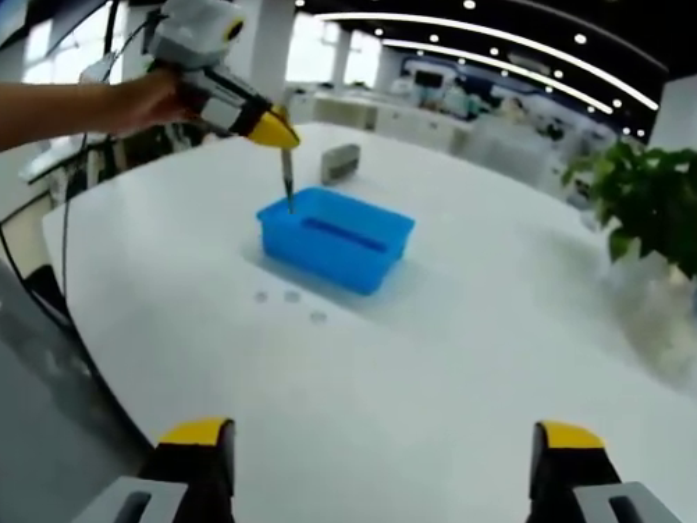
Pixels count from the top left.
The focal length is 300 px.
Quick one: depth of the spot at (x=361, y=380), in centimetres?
23.5 cm
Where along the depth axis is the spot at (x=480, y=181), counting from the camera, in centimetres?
80.7 cm
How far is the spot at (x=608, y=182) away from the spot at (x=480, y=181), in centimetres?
44.6 cm
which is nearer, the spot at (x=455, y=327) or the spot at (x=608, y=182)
The spot at (x=455, y=327)
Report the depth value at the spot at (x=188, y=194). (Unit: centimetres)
49.9 cm
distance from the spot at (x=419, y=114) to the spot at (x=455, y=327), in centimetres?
265.7 cm
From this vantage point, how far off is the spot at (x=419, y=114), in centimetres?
245.8 cm
